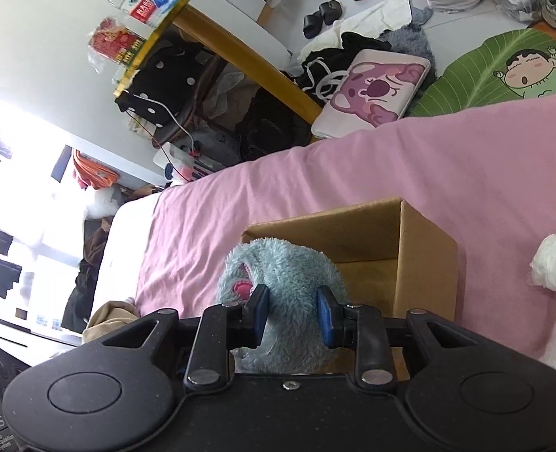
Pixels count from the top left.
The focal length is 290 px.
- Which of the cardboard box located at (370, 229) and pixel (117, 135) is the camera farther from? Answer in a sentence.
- From the camera's viewpoint, the farther of the cardboard box located at (370, 229) and pixel (117, 135) is pixel (117, 135).
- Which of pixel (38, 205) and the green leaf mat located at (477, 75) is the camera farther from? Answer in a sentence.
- From the camera's viewpoint, the farther of pixel (38, 205) and the green leaf mat located at (477, 75) is pixel (38, 205).
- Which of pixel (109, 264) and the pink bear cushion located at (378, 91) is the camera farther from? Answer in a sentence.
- From the camera's viewpoint, the farther of pixel (109, 264) and the pink bear cushion located at (378, 91) is pixel (109, 264).
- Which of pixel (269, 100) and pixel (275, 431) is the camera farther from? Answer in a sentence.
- From the camera's viewpoint, the farther of pixel (269, 100) and pixel (275, 431) is pixel (269, 100).
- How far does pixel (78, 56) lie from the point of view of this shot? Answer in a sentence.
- Along the camera's viewing axis, pixel (78, 56) is 1.034 m out.
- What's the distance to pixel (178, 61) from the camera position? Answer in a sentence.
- The picture puts pixel (178, 61) at a depth of 1.068 m.
